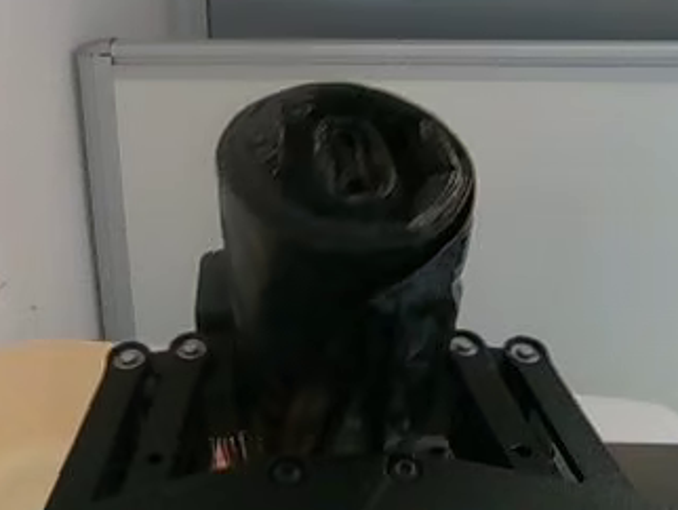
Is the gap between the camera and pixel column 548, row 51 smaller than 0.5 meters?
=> no
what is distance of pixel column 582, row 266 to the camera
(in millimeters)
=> 771
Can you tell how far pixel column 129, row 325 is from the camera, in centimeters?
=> 84.6
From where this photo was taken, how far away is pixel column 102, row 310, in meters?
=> 0.842
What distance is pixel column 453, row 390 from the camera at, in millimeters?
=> 151
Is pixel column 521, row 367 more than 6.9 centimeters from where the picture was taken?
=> yes
